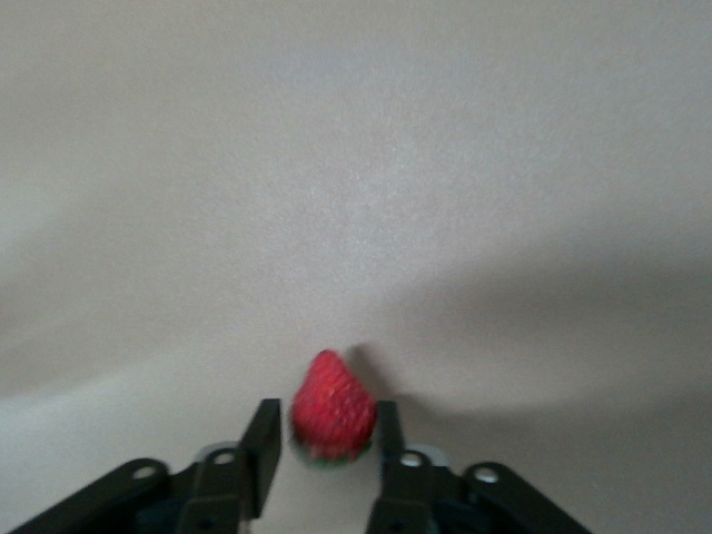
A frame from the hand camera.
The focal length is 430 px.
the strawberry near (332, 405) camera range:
14.3 cm
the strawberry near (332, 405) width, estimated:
2.9 cm
